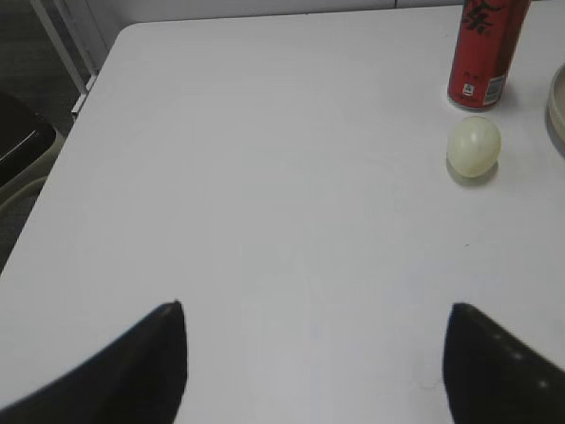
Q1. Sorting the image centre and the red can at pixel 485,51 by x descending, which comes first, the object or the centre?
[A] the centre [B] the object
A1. [B] the object

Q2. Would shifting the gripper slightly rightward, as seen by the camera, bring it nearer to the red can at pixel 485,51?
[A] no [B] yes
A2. [B] yes

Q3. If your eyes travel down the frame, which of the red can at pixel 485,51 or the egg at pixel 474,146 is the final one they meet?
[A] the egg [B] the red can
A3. [A] the egg

